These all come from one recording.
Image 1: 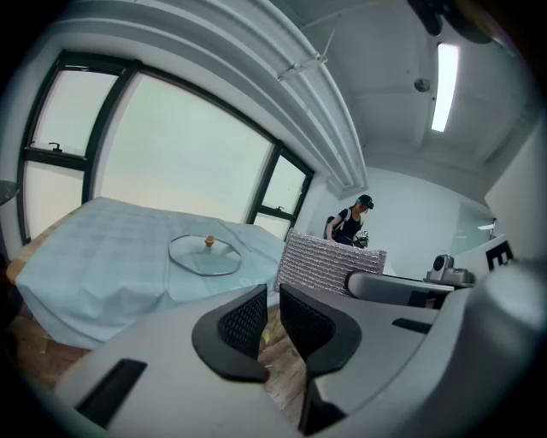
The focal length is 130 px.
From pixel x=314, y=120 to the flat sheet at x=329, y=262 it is 157 centimetres.
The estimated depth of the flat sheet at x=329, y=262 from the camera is 13 centimetres.
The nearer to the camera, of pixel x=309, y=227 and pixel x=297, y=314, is pixel x=297, y=314.
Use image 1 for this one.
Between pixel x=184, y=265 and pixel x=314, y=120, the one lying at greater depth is pixel x=314, y=120.
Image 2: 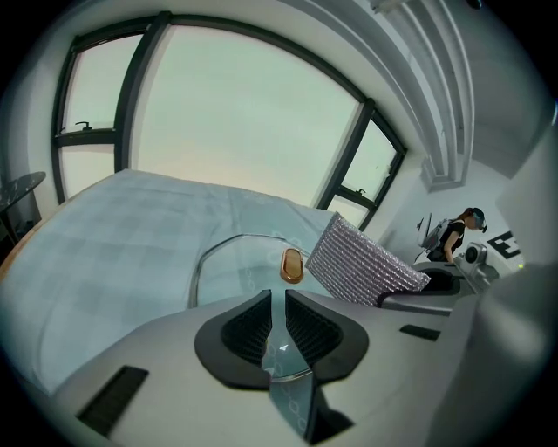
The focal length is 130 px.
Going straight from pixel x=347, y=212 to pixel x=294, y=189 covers 76 centimetres.
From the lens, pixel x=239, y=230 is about 35 centimetres away.
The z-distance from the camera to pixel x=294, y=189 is 113 centimetres.
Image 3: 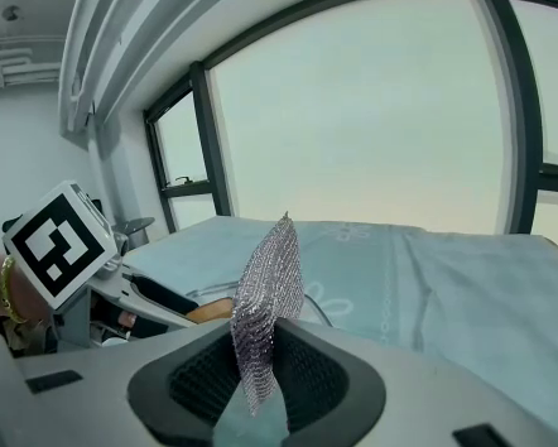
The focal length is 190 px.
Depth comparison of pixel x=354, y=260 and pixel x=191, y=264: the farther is pixel x=191, y=264.
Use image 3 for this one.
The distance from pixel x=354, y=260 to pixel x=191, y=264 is 42 centimetres.
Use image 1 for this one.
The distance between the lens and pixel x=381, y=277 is 9 centimetres.
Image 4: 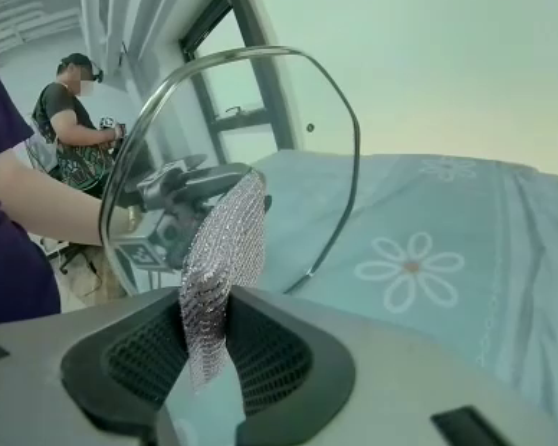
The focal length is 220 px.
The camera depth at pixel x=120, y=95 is 189 centimetres.
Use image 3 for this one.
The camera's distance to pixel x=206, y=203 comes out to 152 centimetres.
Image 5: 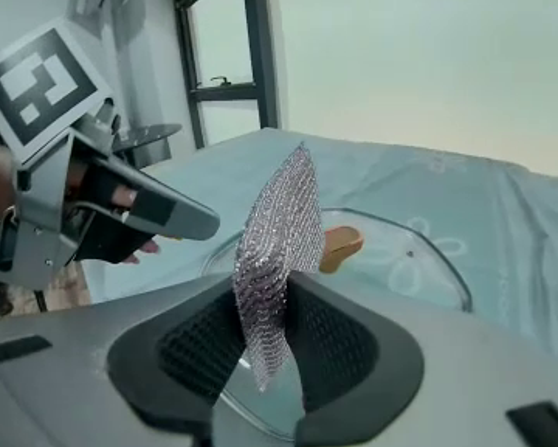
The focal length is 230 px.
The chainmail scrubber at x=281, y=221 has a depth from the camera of 11 centimetres.
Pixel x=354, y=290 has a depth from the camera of 9 centimetres.
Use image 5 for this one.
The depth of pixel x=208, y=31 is 129 centimetres.
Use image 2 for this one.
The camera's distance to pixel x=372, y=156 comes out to 111 centimetres.
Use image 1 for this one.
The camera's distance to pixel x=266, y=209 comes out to 172 centimetres.
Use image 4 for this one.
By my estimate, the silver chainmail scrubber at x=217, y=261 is 9 centimetres from the camera.
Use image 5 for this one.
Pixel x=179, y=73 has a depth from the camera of 159 centimetres.
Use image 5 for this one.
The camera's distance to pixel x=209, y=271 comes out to 31 centimetres.
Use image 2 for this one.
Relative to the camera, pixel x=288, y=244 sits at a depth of 37 centimetres.
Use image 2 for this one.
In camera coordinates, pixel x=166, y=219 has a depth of 28 centimetres.
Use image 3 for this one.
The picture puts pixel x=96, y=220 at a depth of 10 centimetres.
